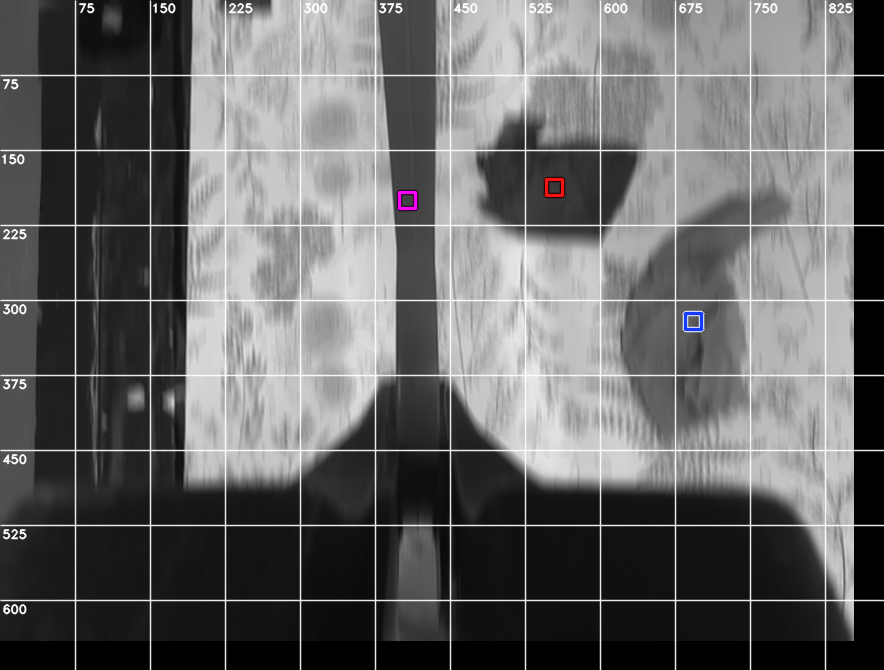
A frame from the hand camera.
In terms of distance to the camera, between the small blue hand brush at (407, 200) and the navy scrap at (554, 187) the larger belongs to the navy scrap.
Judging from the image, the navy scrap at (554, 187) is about 95 mm long.
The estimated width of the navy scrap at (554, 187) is 64 mm.
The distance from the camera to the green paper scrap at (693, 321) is 310 mm.
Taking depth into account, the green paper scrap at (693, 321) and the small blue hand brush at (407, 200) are 277 mm apart.
